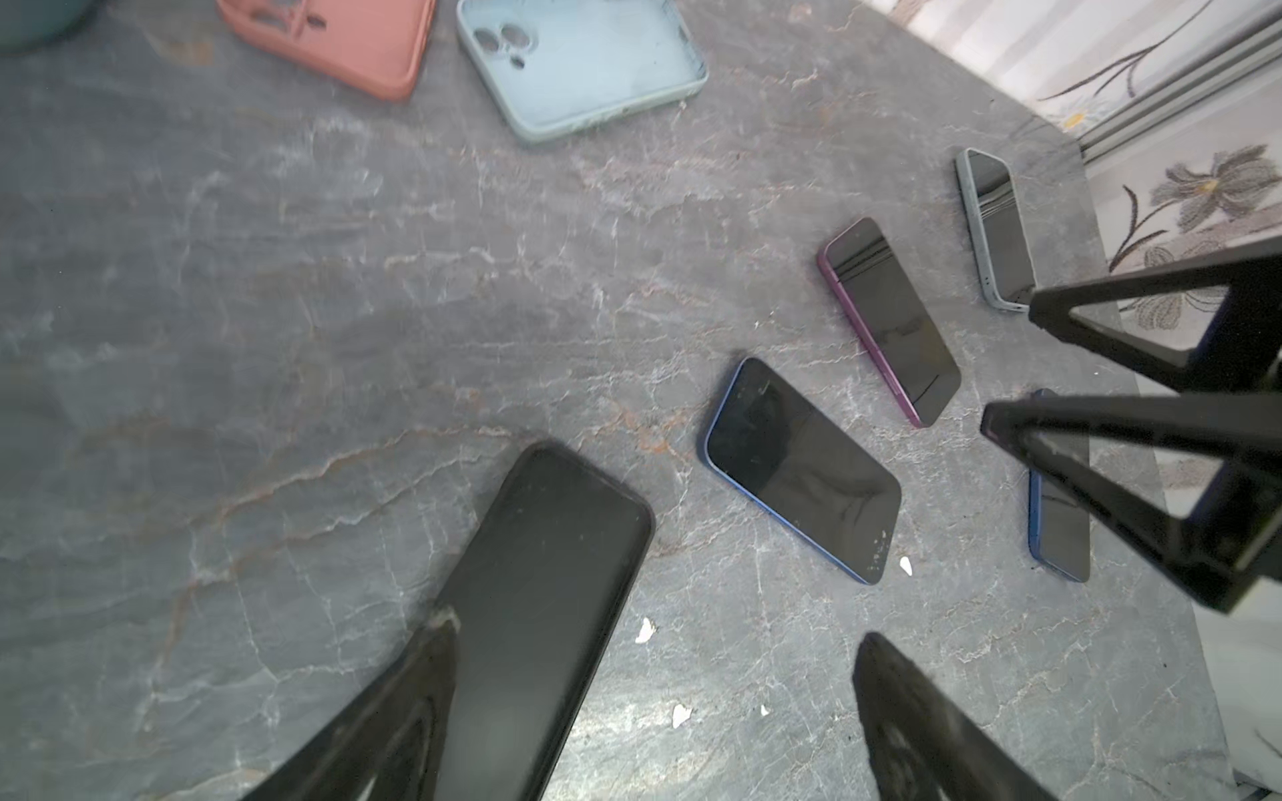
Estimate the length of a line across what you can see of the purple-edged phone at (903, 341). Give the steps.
Physical span ≈ 14.6 cm
Edge pixels: (841, 234), (943, 409)
Span in pixels = √((943 − 841)² + (409 − 234)²) = 203 px
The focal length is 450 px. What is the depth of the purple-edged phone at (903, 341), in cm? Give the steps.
Distance from the camera = focal length × physical span / span in pixels = 450 × 14.6 / 203 = 32.4 cm
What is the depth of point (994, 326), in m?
0.408
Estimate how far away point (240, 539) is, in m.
0.163
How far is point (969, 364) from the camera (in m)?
0.378
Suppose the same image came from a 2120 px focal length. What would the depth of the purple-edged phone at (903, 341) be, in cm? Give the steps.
Distance from the camera = focal length × physical span / span in pixels = 2120 × 14.6 / 203 = 152.5 cm
